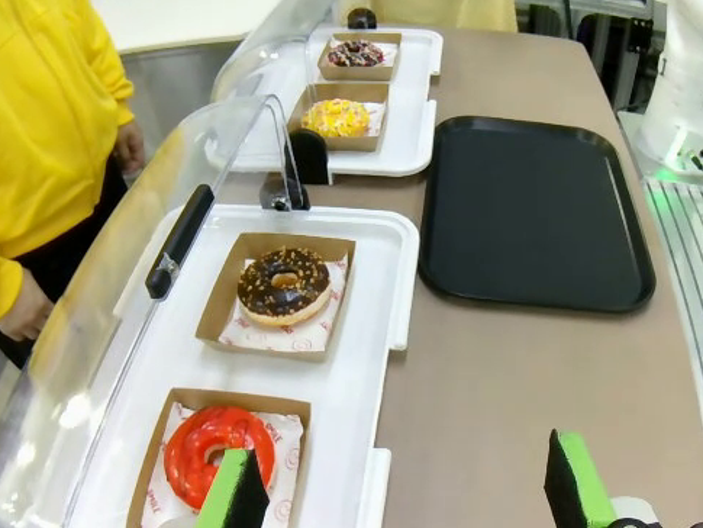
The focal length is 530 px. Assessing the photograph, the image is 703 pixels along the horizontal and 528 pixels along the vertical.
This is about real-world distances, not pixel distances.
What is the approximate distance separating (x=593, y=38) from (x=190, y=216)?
2.116 meters

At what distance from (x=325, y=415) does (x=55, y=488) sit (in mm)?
254

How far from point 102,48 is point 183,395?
0.575 metres

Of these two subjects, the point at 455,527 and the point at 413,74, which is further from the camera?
the point at 413,74

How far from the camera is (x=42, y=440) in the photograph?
0.256 meters

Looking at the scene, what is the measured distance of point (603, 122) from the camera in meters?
0.744

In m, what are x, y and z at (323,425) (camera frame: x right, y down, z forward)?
(-0.024, 0.139, 0.439)

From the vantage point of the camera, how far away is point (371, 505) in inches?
14.44

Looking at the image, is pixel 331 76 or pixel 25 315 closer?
pixel 25 315

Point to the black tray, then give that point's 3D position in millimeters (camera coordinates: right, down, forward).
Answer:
(531, 206), at (220, -72, 617)

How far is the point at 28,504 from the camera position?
23.0 cm

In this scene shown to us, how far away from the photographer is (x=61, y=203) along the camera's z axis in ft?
2.141

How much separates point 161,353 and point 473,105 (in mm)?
584

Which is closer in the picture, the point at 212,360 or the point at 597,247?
the point at 212,360

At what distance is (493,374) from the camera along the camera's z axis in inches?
18.28

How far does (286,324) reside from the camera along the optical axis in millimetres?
494

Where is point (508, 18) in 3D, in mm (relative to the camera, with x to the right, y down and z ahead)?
(506, -812, 1547)

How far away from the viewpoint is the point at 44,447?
0.253 meters
